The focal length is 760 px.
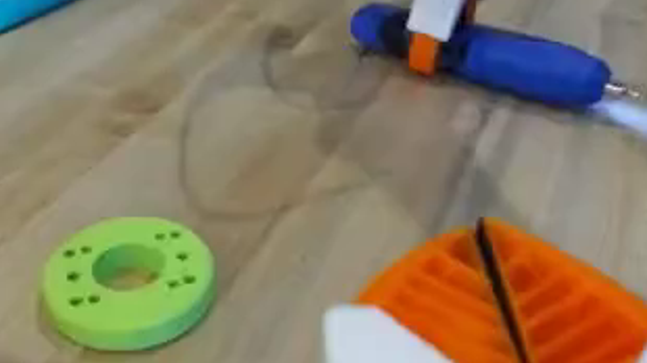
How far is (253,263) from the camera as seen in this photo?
1.405 feet

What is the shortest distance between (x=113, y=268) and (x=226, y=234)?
0.071 metres

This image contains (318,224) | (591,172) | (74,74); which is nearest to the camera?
(318,224)

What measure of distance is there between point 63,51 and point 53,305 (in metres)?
0.324

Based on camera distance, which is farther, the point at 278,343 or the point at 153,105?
the point at 153,105

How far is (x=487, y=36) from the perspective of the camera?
1.951 ft

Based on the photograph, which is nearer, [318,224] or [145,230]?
[145,230]

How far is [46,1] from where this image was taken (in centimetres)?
68.5

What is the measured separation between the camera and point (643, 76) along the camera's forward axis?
639 mm

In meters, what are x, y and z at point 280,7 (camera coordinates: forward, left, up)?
(0.722, 0.041, 0.163)

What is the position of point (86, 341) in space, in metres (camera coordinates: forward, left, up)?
(0.365, 0.117, -0.078)

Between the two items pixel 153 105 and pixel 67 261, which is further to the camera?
pixel 153 105

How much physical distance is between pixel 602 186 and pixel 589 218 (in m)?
0.038

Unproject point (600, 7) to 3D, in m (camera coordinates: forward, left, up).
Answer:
(0.752, -0.264, 0.166)

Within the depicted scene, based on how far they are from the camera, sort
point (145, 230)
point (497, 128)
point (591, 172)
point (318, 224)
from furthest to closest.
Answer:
point (497, 128) > point (591, 172) > point (318, 224) > point (145, 230)

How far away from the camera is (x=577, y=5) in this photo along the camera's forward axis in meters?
0.755

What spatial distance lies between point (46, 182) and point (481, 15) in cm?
43.6

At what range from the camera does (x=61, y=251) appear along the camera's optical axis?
1.308ft

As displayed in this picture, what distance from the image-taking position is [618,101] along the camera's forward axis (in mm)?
601

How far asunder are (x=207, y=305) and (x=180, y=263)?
0.026m

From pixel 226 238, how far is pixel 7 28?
13.73 inches

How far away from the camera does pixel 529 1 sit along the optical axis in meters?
0.761

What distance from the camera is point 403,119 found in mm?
566
